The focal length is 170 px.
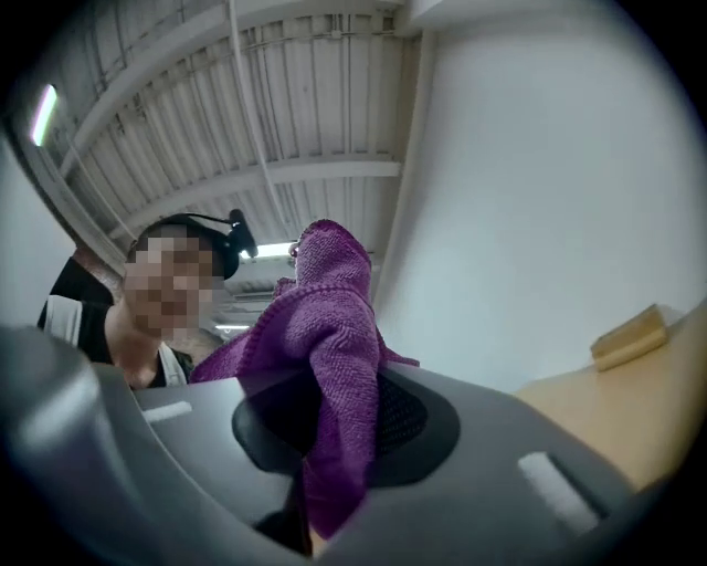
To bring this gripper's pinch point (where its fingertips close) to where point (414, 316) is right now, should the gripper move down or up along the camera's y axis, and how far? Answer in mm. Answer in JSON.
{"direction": "down", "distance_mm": 392}

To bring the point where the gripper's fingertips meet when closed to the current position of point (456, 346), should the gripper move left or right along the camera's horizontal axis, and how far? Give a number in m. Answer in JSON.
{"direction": "right", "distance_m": 0.777}

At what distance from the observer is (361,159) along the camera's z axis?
1431 millimetres

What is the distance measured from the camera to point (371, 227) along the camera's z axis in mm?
2393

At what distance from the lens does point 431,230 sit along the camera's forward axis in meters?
1.317

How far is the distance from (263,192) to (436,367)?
2671 mm

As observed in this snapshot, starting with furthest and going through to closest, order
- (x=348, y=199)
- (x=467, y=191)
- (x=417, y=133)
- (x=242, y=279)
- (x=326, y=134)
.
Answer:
(x=242, y=279) → (x=348, y=199) → (x=326, y=134) → (x=417, y=133) → (x=467, y=191)

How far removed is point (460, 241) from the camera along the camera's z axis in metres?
0.983

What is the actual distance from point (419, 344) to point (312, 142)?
2423mm

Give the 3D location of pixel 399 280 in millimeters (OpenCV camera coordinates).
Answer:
(622, 30, 2201)

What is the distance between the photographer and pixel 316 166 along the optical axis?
1.382 metres

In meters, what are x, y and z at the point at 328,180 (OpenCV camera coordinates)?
(-0.277, -1.115, 1.764)

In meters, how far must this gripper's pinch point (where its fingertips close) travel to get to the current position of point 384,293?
2.900

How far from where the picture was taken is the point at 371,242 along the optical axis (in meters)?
2.660

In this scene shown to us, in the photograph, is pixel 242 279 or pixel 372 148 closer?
pixel 372 148

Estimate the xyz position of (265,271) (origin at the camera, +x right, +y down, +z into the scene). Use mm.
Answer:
(-1576, -120, 2846)

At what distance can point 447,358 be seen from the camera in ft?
3.906

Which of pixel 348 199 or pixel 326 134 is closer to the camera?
pixel 326 134

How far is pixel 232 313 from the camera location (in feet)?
12.232

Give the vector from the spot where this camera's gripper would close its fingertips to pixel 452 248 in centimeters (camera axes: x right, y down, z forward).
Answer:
(70.7, -26.3, 96.8)

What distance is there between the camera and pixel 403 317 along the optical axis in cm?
219.9

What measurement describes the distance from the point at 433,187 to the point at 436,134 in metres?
0.412

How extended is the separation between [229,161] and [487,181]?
7.559ft

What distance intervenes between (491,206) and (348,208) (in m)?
1.701

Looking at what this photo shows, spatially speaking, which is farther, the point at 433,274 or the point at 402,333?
the point at 402,333

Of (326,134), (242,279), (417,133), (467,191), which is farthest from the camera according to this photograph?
(242,279)

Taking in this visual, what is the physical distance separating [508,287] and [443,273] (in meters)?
0.587
